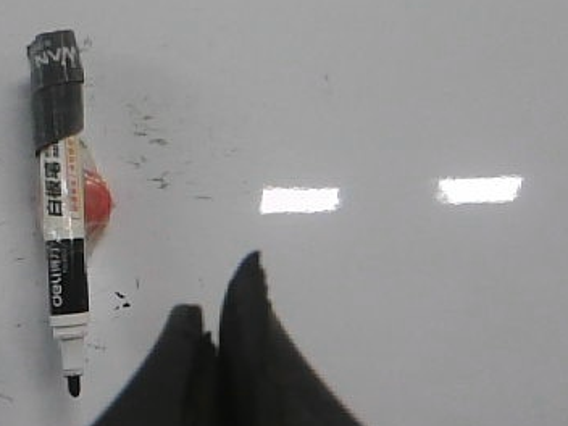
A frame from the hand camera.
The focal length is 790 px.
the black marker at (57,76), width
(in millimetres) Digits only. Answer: 15
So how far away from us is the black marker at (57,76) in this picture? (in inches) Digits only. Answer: 11.8
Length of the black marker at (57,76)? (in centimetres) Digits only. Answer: 13.0
